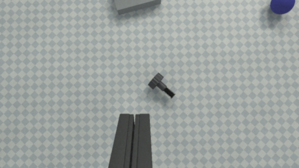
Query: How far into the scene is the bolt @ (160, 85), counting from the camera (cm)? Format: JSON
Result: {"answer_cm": 30.3}
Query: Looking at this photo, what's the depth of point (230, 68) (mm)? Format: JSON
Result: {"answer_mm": 322}
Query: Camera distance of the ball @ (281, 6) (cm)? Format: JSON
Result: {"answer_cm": 30.4}
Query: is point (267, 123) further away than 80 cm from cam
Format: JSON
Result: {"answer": false}
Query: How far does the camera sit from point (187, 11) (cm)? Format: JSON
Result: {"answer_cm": 33.1}
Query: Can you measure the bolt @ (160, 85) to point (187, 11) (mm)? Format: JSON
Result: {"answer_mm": 125}
